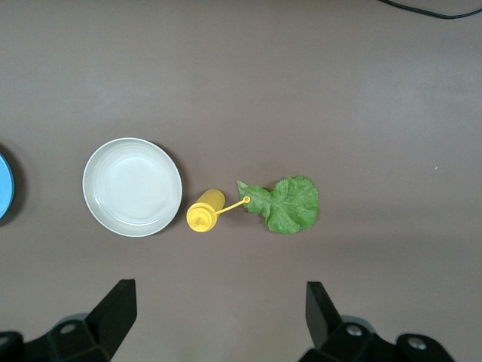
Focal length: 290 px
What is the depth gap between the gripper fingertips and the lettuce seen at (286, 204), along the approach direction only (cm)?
about 40.5 cm
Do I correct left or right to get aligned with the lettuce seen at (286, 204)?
right
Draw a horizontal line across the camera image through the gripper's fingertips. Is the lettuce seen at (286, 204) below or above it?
above
